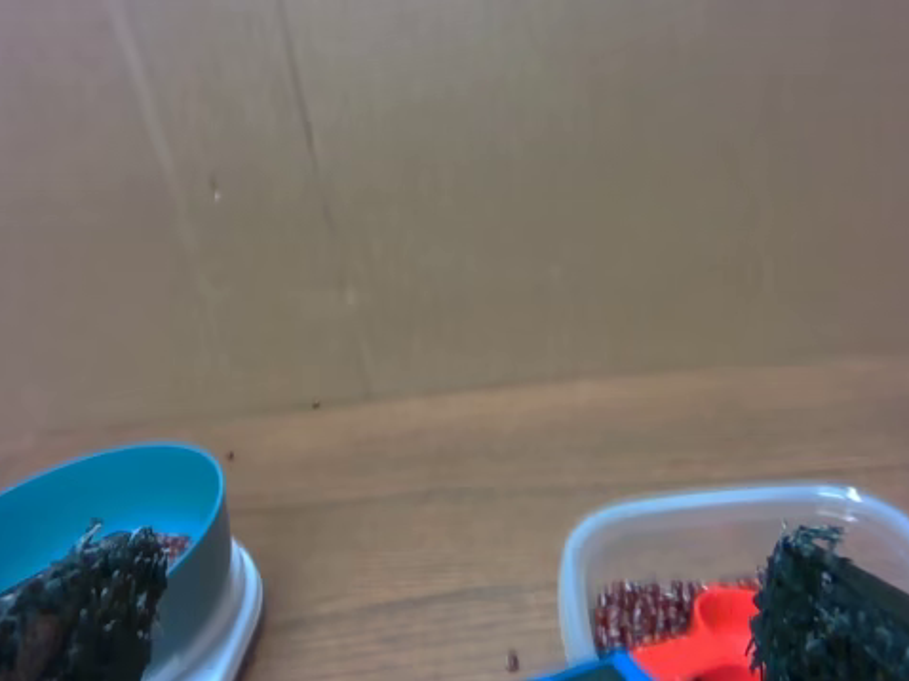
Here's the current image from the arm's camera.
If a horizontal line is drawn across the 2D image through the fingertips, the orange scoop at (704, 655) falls below it.
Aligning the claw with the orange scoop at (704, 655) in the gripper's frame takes 9.0 cm right and 13.6 cm down.
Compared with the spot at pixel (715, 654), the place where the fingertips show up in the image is higher.
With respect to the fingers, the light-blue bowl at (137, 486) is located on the left.
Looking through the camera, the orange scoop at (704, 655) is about 23.5 cm away.
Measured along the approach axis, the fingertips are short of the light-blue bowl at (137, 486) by 24.2 cm.
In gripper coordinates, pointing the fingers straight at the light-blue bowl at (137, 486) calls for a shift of 21.2 cm left and 17.5 cm down.
